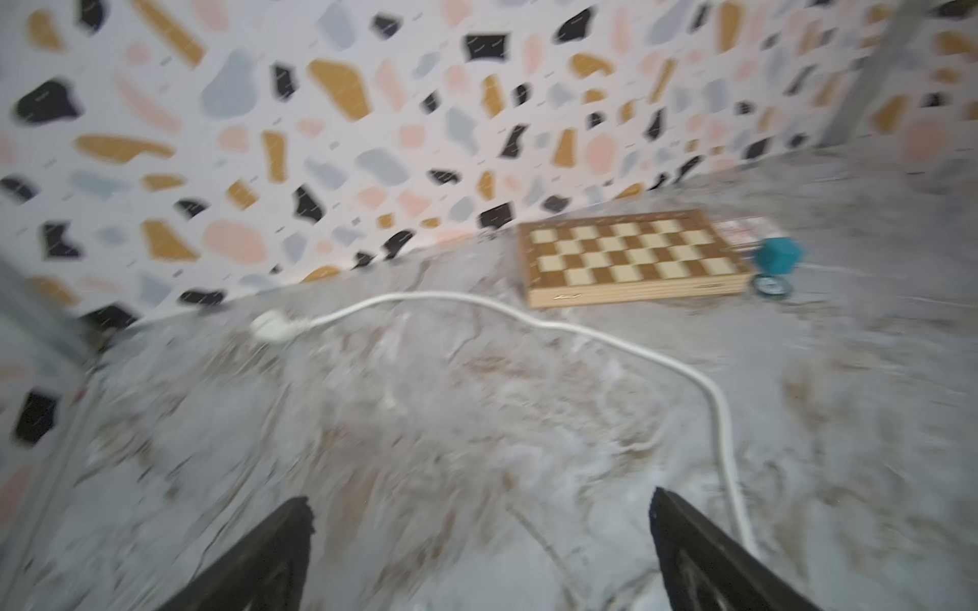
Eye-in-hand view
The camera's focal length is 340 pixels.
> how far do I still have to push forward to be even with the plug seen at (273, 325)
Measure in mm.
266
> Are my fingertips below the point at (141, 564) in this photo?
no
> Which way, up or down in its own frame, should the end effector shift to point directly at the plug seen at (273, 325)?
down
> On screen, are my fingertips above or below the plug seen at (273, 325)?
below
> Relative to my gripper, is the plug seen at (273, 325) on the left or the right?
left
